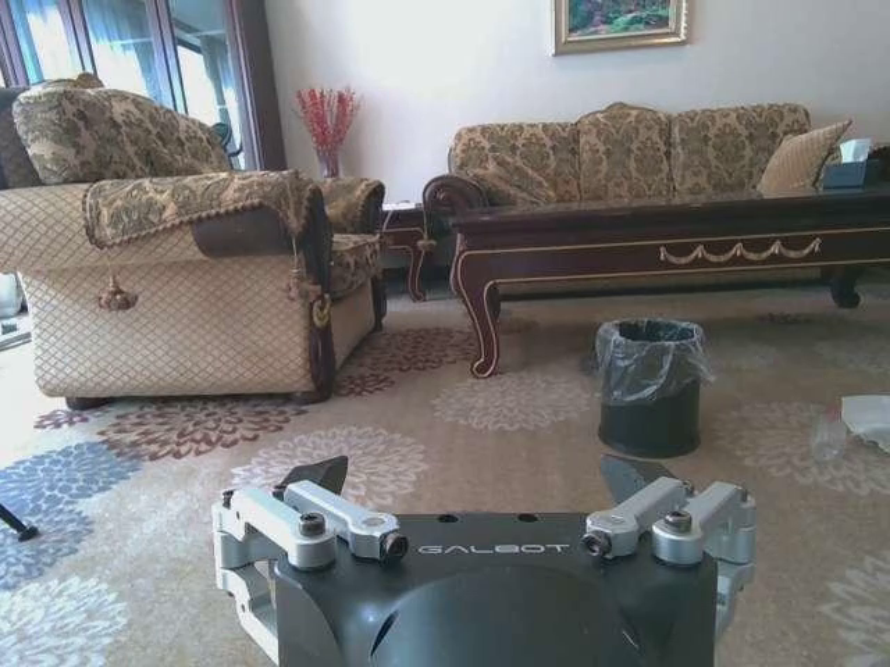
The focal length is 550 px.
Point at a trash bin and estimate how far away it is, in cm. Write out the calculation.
Pixel: (654, 367)
Opposite edges: (603, 391), (699, 386)
Size in the image = √((699 − 603)² + (391 − 386)²) = 96 px
Physical size ≈ 19.6 cm
Depth = focal length × physical size ÷ size in the image = 550 × 19.6 ÷ 96 = 112.3 cm
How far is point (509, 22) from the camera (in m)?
3.337
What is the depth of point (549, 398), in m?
1.566
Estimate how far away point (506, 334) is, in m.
2.256
